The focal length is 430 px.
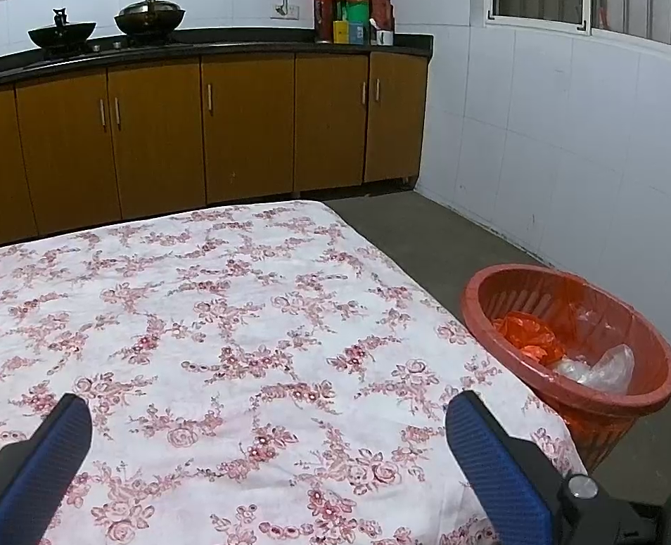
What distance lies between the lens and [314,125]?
6.274ft

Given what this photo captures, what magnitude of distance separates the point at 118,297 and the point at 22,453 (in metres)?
0.39

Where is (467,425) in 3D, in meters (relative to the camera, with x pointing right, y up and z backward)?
(0.035, -0.039, -0.104)

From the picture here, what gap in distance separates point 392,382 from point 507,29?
1.83 metres

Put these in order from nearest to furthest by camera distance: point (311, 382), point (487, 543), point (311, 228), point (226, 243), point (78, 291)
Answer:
point (487, 543) < point (311, 382) < point (78, 291) < point (226, 243) < point (311, 228)

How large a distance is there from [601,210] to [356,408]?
152.7 centimetres

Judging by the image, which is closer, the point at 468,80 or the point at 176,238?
the point at 176,238

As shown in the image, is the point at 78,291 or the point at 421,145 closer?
the point at 78,291

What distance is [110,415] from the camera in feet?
0.92

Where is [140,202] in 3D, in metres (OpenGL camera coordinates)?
(-0.817, 0.303, -1.676)

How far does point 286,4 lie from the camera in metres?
2.08

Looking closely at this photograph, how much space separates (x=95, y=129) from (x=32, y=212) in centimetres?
43.7

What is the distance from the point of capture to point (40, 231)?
1.49m

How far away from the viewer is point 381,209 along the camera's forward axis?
211.7 centimetres

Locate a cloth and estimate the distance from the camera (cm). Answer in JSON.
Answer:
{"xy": [203, 369], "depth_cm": 33.7}

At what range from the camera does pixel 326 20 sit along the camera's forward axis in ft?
6.92

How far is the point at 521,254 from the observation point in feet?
5.85

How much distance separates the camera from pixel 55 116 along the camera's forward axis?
1.33 m
